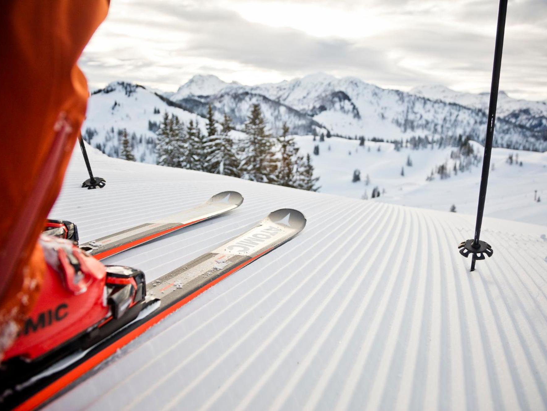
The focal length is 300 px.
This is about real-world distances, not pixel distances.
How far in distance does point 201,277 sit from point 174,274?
182 millimetres

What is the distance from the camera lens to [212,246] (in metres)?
2.72

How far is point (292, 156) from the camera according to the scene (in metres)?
24.5

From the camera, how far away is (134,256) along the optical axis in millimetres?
2376

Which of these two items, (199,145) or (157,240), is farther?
(199,145)

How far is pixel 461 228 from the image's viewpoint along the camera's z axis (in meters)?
4.18

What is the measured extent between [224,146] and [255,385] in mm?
22321

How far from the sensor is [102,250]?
2302 millimetres

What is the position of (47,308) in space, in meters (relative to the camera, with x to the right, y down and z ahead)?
(-0.74, 0.34, 1.01)

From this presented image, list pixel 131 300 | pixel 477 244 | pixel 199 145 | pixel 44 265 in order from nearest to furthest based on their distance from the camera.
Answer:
1. pixel 44 265
2. pixel 131 300
3. pixel 477 244
4. pixel 199 145

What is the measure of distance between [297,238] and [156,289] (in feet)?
5.18

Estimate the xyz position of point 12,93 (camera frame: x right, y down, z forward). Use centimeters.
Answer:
(-59, -25, 70)

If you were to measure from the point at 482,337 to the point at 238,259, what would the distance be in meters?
1.60

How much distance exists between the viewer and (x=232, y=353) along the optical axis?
145 cm

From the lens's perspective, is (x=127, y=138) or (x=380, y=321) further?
(x=127, y=138)

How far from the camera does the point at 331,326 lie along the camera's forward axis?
1676 mm

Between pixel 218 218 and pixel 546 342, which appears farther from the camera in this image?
pixel 218 218

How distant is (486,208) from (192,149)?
41.0m

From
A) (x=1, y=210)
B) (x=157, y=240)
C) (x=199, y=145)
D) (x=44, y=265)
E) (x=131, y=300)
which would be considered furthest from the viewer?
(x=199, y=145)

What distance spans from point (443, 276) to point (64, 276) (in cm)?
246

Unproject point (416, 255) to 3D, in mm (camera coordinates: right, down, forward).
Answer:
(1321, 460, 2786)

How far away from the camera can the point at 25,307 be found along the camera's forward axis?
2.64ft

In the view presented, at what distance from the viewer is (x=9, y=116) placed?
701 millimetres
